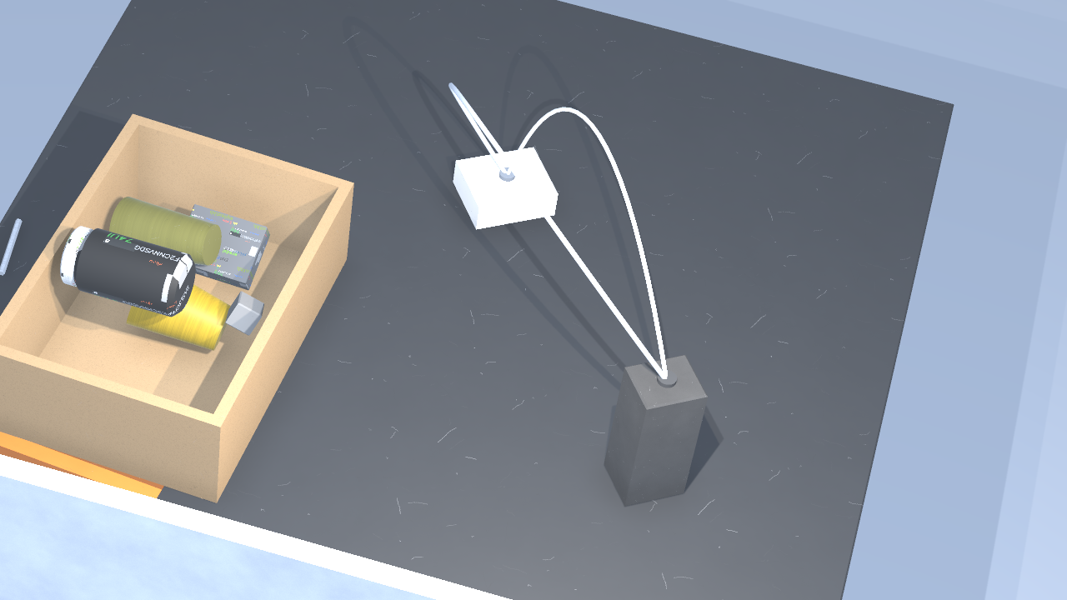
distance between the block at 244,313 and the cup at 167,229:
0.15 m
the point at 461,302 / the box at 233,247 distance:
0.26 m
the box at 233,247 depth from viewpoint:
2.91 m
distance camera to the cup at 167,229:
2.88 m
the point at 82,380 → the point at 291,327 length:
0.25 m
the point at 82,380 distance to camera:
2.65 m
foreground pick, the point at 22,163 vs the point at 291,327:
the point at 291,327
